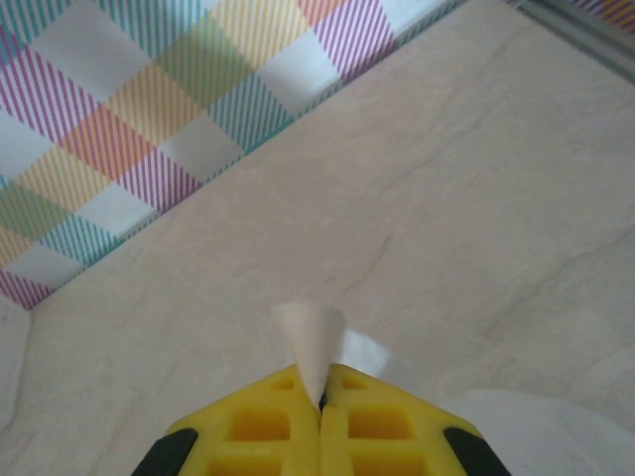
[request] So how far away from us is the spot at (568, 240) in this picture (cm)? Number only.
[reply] 29.6
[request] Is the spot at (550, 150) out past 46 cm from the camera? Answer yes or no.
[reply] no
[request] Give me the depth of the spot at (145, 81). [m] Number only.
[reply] 0.473
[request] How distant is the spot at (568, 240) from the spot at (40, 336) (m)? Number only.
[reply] 0.729
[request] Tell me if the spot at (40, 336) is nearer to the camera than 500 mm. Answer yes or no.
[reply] no
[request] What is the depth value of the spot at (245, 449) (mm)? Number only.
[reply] 59
